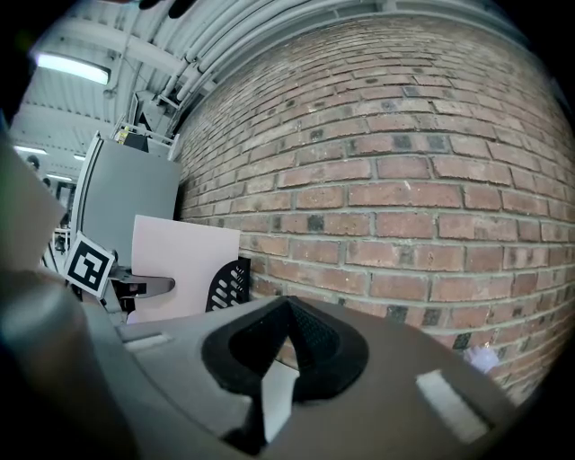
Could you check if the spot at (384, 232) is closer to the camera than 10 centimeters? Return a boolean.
False
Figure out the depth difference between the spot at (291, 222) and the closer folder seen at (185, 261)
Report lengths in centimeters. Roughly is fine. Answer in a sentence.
From the viewpoint, the spot at (291, 222) is farther than the folder seen at (185, 261) by approximately 10 centimeters.
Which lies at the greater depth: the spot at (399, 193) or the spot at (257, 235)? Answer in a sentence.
Of the two, the spot at (399, 193) and the spot at (257, 235), the farther is the spot at (257, 235).
